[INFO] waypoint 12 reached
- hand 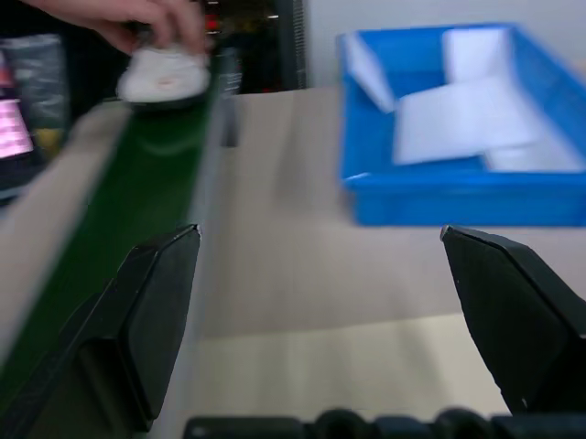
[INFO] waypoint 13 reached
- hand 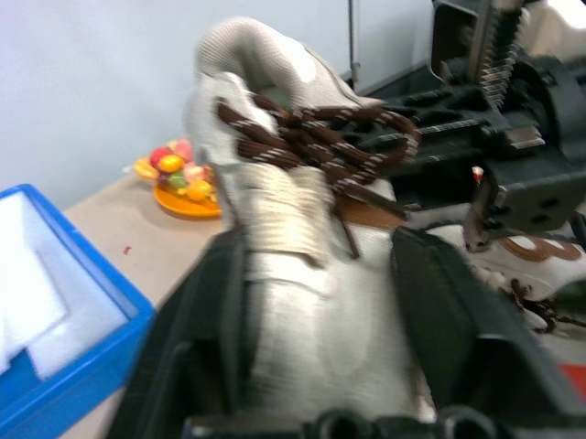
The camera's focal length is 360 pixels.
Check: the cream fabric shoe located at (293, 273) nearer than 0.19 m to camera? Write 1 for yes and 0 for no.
1
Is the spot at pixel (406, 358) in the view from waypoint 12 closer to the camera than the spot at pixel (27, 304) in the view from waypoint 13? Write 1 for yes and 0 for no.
1
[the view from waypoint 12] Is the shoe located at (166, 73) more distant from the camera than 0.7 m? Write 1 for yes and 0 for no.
0
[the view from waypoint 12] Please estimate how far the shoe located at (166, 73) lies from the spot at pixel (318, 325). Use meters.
0.247 m
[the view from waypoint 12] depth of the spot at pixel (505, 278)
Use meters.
0.075 m
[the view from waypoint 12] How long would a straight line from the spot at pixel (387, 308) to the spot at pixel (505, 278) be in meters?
0.202 m
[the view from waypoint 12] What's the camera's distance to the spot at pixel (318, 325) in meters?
0.266 m
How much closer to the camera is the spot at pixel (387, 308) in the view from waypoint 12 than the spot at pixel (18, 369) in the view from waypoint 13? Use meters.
0.042 m
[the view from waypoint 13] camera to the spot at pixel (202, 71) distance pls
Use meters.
0.130 m
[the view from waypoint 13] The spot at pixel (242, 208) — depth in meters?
0.103 m
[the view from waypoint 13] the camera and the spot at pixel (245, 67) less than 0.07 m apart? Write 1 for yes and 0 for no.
0
